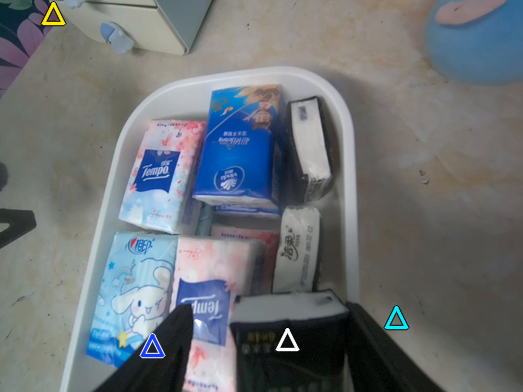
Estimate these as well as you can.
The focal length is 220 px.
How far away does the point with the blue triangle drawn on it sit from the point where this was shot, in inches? Maybe 2.7 inches.
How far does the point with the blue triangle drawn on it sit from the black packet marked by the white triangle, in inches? Roughly 1.8 inches in a straight line.
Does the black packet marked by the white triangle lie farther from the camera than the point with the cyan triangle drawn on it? nope
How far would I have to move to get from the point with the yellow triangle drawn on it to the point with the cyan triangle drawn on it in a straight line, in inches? roughly 25.0 inches
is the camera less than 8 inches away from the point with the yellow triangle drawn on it nope
